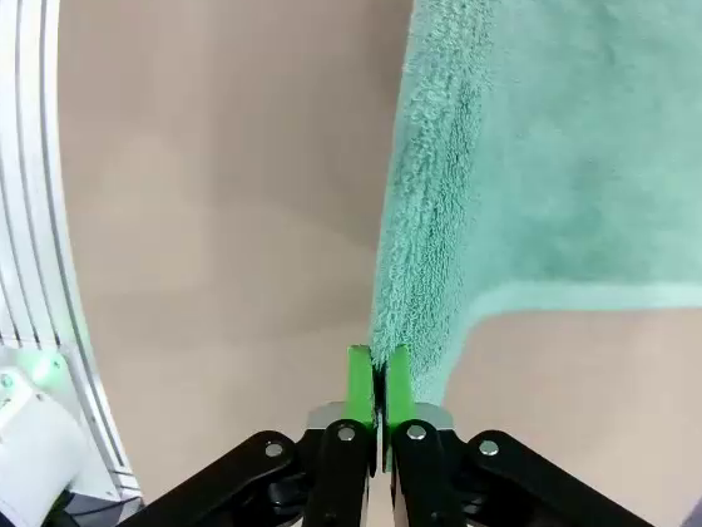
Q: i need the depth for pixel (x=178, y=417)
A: Approximately 10.8 inches.
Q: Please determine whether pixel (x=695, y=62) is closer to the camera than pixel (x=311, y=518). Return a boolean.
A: False
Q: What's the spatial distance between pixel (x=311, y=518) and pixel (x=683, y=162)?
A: Approximately 9.7 inches.
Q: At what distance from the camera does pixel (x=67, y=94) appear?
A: Approximately 7.5 inches.
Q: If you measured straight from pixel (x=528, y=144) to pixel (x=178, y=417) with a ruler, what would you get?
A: Approximately 10.3 inches.
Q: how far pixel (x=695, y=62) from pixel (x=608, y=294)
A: Approximately 5.5 inches.
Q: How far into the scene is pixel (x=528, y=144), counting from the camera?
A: Approximately 7.7 inches.
